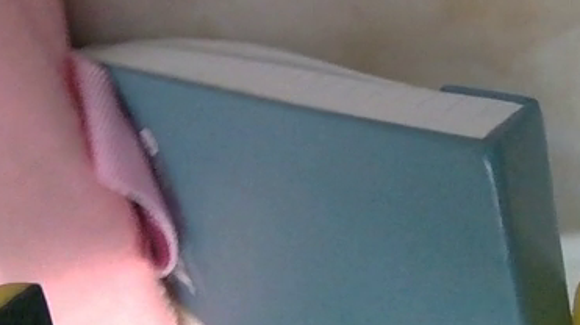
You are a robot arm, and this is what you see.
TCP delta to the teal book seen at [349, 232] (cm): right 0.7, then up 0.0, then forward 1.7
